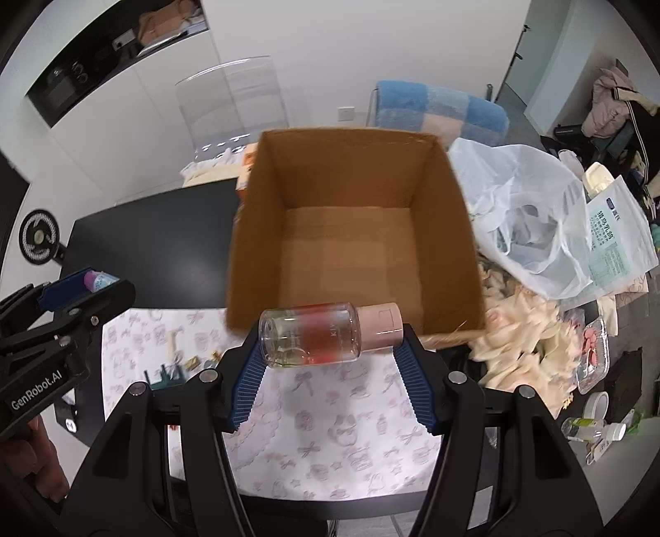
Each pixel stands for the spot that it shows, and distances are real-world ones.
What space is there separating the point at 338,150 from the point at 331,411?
43.5 cm

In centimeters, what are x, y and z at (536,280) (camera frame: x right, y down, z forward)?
(38.5, 3.6, 36.1)

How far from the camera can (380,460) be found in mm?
347

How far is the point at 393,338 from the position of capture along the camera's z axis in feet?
0.34

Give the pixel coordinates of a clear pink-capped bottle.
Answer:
(330, 333)

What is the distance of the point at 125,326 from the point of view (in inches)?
17.69

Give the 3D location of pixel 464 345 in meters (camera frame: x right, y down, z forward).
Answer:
(0.252, 0.159, 0.413)

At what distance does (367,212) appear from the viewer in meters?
0.51

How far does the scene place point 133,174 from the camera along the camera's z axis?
1.27 m

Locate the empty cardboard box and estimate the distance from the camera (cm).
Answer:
(354, 244), 48.7 cm

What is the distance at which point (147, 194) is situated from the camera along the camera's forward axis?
1478 millimetres

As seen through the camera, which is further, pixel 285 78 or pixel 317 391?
pixel 285 78

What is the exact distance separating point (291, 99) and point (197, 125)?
0.48 m

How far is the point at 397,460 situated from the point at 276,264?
0.43 metres

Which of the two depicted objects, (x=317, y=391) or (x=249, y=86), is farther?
(x=249, y=86)

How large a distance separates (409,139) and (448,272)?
0.675 feet

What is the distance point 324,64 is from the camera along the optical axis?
35.36 inches

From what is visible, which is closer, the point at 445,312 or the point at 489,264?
the point at 445,312

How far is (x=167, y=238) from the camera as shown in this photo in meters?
0.53
